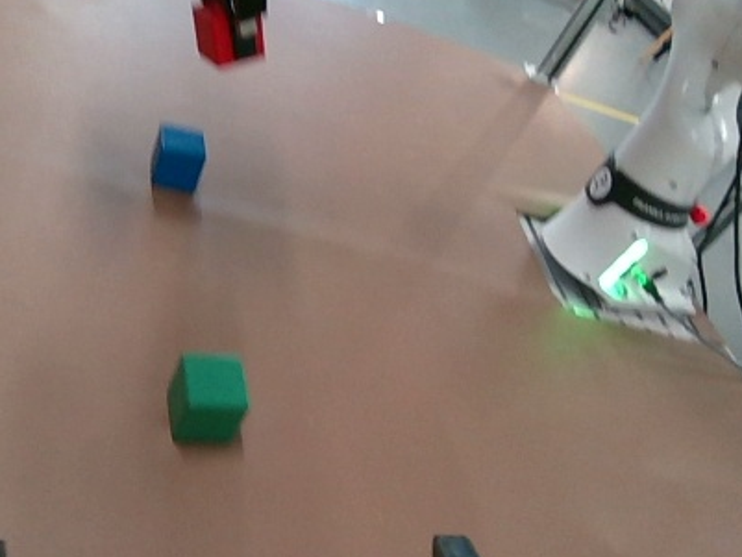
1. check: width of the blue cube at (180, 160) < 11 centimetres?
yes
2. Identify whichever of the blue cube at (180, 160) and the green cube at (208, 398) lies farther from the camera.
blue cube
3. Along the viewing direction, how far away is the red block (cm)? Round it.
65
